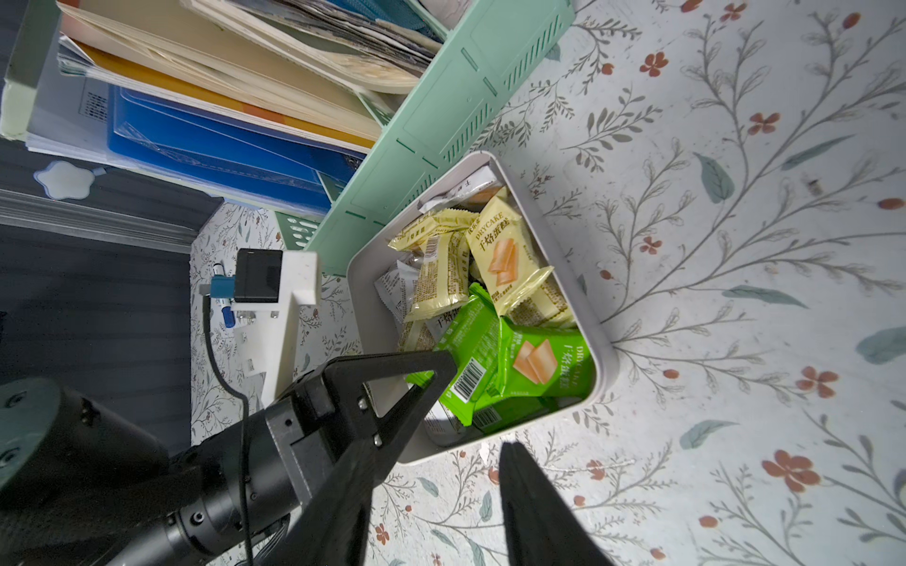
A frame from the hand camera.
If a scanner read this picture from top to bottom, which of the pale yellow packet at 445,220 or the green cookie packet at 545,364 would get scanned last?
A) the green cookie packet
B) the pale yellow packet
A) the green cookie packet
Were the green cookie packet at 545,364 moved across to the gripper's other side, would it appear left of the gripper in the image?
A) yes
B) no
A) yes
